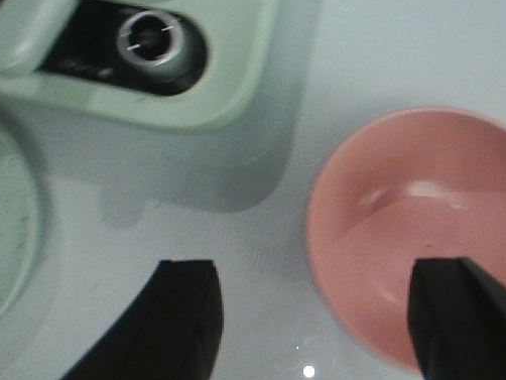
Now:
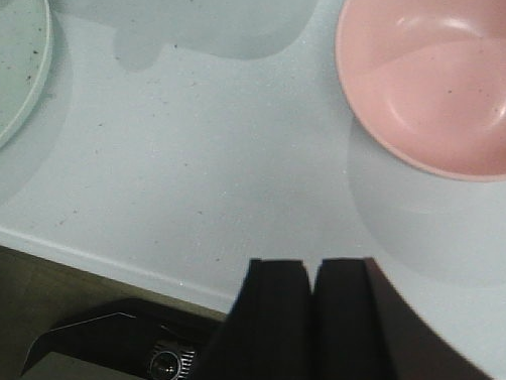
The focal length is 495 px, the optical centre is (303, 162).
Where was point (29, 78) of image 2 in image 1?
[22, 245]
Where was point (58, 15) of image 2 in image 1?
[43, 177]
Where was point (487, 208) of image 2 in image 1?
hidden
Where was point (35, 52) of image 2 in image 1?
[25, 219]
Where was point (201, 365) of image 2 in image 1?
on the gripper
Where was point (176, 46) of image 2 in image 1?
[159, 202]
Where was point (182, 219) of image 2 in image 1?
out of view
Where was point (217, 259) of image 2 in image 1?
out of view
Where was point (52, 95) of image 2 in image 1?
[44, 258]
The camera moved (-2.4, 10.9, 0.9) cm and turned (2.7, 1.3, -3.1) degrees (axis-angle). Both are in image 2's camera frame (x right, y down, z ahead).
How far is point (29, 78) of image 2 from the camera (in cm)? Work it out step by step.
In image 1: (22, 245)
Lens distortion: small
Without the rotation = (22, 245) rotated by (-2.7, -1.3, 3.1) degrees = (0, 254)
Parallax in y = 254 - 78 = 176 px
Pixels from centre = 254 - 162 = 92 px
Depth = (focal length * move down - pixels from centre * move ahead) / parallax = (495 * 10.9 - 92 * 0.9) / 176 = (5395.5 - 82.8) / 176 = 5312.7 / 176 = 30.2 cm
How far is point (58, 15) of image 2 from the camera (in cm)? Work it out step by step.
In image 1: (43, 177)
Lens distortion: small
Without the rotation = (43, 177) rotated by (-2.7, -1.3, 3.1) degrees = (27, 186)
Parallax in y = 186 - 15 = 171 px
Pixels from centre = 186 - 162 = 24 px
Depth = (focal length * move down - pixels from centre * move ahead) / parallax = (495 * 10.9 - 24 * 0.9) / 171 = (5395.5 - 21.6) / 171 = 5373.9 / 171 = 31.4 cm
